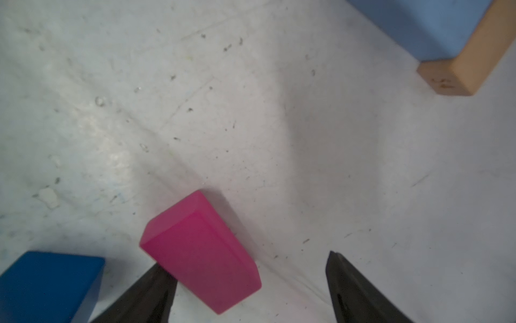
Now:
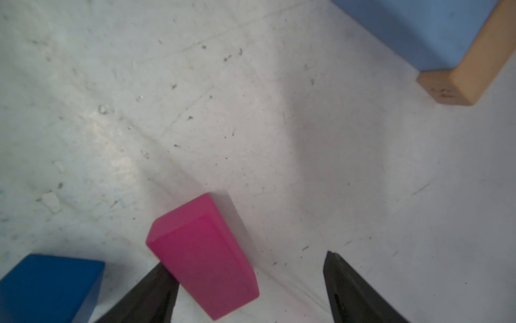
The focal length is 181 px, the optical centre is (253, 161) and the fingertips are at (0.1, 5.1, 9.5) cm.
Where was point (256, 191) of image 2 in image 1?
[257, 185]
